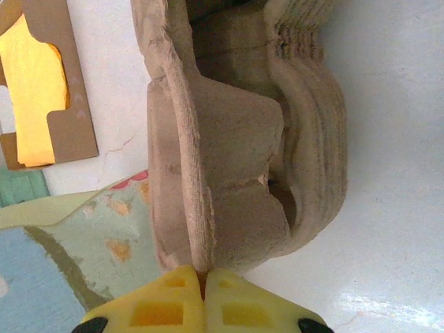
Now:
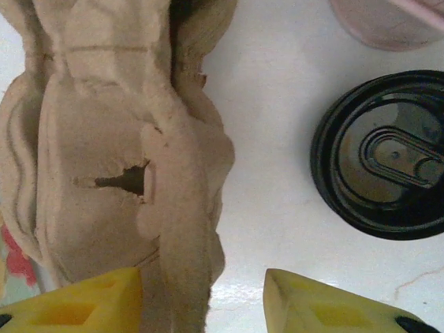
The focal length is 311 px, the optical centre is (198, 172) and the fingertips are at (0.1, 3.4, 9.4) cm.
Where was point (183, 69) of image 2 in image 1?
[271, 45]
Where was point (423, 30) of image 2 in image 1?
out of view
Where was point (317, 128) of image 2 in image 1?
out of view
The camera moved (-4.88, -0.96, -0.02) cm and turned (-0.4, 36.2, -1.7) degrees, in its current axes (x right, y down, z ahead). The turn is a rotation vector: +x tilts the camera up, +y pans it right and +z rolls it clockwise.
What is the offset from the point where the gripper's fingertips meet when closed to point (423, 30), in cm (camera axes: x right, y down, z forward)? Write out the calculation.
In image 1: out of view, so can't triangulate
Estimated depth ~ 13.5 cm
Right of the camera = (x - centre x) * depth / focal length = (423 - 198) * 13.5 / 311 = 9.8 cm
Down from the camera = (y - centre y) * depth / focal length = (30 - 172) * 13.5 / 311 = -6.2 cm
Offset = (right, down, depth) - fingertips = (9.8, -6.2, 13.5) - (0.1, 3.4, 9.4) = (9.7, -9.6, 4.1) cm
Between the fingers? no
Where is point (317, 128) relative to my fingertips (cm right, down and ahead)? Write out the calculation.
In image 1: out of view, so can't triangulate
Estimated depth ~ 18.4 cm
Right of the camera = (x - centre x) * depth / focal length = (317 - 198) * 18.4 / 311 = 7.0 cm
Down from the camera = (y - centre y) * depth / focal length = (128 - 172) * 18.4 / 311 = -2.6 cm
Offset = (right, down, depth) - fingertips = (7.0, -2.6, 18.4) - (0.1, 3.4, 9.4) = (6.9, -6.0, 9.0) cm
Between the fingers? no
